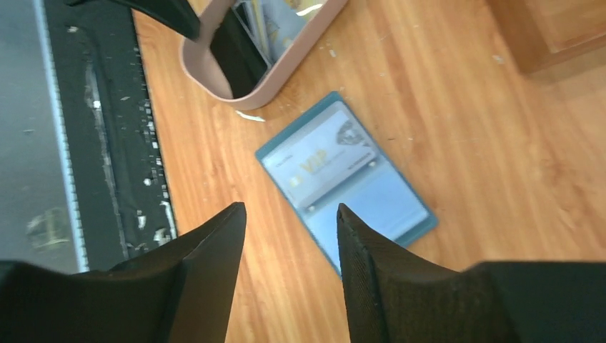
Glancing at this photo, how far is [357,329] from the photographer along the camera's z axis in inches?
3.52

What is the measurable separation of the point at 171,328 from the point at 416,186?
0.845 feet

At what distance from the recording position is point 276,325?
0.30 metres

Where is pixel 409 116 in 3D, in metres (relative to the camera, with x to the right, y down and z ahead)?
(0.103, -0.050, 0.290)

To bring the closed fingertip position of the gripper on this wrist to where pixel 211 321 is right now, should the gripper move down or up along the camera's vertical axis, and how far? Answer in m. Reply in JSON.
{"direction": "down", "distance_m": 0.028}

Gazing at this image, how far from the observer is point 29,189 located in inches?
14.77

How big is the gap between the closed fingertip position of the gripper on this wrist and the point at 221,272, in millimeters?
52

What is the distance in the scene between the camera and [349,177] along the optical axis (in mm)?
287

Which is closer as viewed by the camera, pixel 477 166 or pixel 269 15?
pixel 477 166

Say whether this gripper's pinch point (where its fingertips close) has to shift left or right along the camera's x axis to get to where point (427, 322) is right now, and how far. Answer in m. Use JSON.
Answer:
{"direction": "right", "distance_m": 0.026}

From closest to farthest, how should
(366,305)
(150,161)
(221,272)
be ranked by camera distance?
1. (366,305)
2. (221,272)
3. (150,161)

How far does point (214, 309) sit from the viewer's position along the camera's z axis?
0.10 m

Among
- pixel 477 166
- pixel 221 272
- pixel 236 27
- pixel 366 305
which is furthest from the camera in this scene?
pixel 236 27

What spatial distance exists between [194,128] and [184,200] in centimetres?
7.9

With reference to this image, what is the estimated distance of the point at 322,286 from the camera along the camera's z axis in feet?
0.97

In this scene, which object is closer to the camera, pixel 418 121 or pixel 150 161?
pixel 418 121

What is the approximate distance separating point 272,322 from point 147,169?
214 mm

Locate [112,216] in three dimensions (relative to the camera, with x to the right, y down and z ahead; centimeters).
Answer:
(-21.4, 5.4, 34.8)

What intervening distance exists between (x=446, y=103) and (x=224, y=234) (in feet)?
0.83

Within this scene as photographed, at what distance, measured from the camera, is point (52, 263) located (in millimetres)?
360

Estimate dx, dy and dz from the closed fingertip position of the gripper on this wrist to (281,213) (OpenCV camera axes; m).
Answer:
(-0.013, 0.024, 0.160)

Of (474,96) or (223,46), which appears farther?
(223,46)

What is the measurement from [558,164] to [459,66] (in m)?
0.12

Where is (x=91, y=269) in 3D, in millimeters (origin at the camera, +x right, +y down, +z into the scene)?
(-239, 113, 348)

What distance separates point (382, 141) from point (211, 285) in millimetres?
235

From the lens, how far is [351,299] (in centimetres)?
10.0

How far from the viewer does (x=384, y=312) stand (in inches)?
2.40
